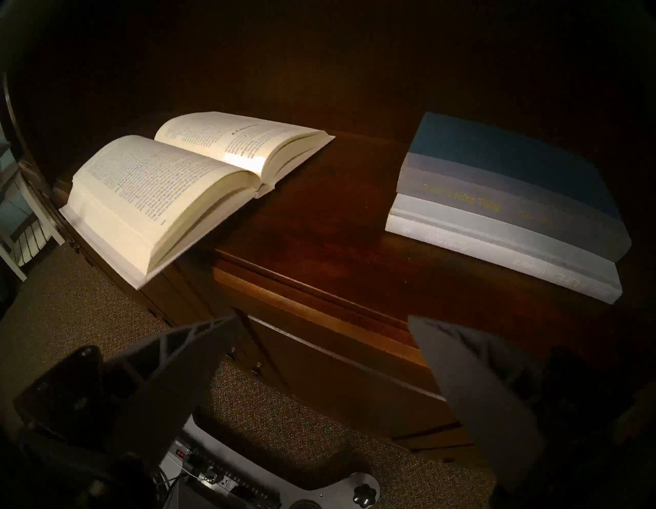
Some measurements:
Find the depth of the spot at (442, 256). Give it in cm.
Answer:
About 22 cm.
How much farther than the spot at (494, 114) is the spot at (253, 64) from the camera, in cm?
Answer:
About 9 cm.
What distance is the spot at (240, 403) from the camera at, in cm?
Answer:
About 83 cm.
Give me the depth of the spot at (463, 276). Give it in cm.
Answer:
About 21 cm.
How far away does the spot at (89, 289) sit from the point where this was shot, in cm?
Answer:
About 115 cm.
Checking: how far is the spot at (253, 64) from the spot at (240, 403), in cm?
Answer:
About 97 cm.
